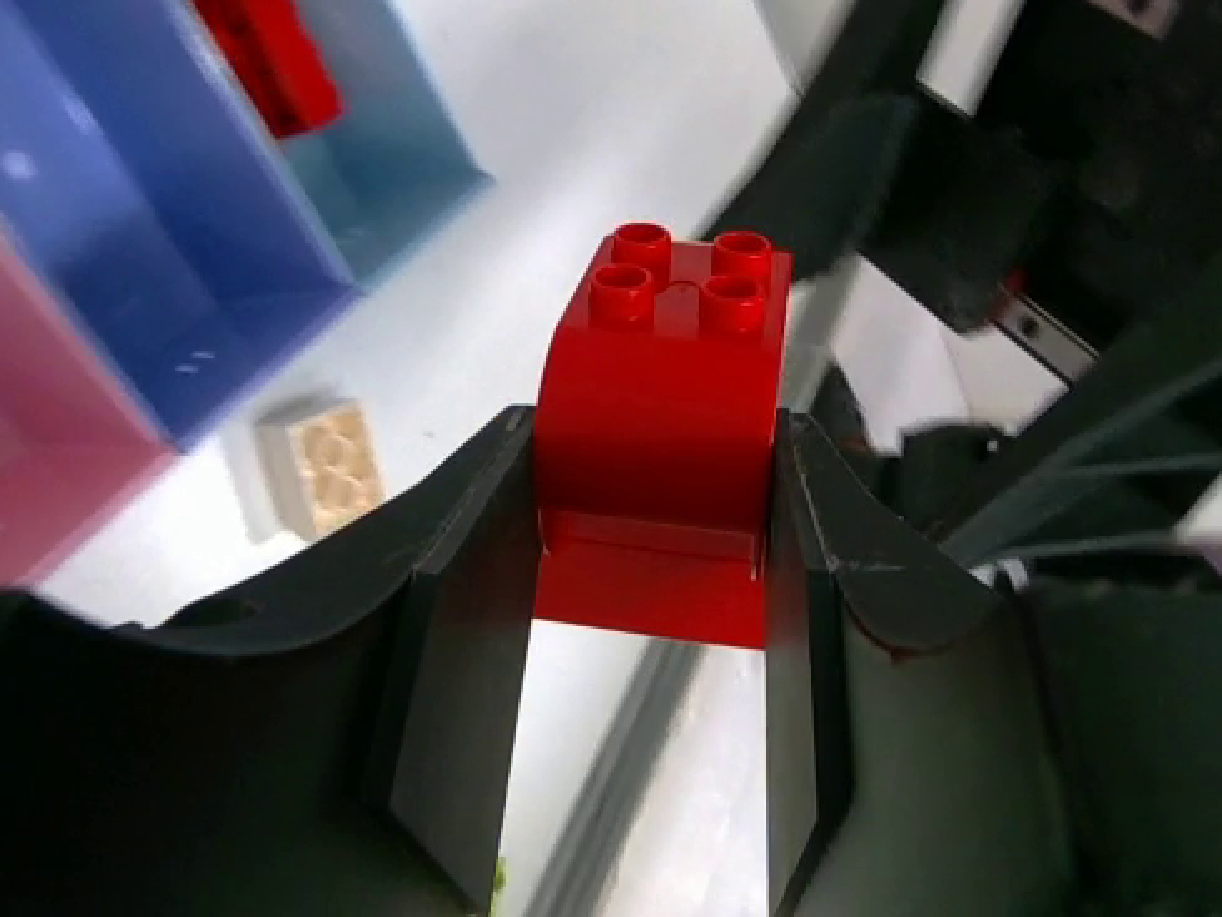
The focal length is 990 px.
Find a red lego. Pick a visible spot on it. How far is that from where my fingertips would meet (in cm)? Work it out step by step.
Where the fingertips would meet: at (635, 435), depth ~ 14.9 cm
Red lego: at (657, 409), depth ~ 12.9 cm
Ahead = object depth - fingertip depth = 12.9 - 14.9 = -2.0 cm
Right of the fingertips ~ 0.4 cm
Down from the fingertips ~ -0.6 cm
Distance = sqrt(ahead**2 + right**2 + down**2) = sqrt((-2.0)**2 + 0.4**2 + (-0.6)**2) = 2.1 cm
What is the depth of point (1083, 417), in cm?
17.9
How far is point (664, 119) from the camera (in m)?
0.591
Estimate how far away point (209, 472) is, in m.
0.338
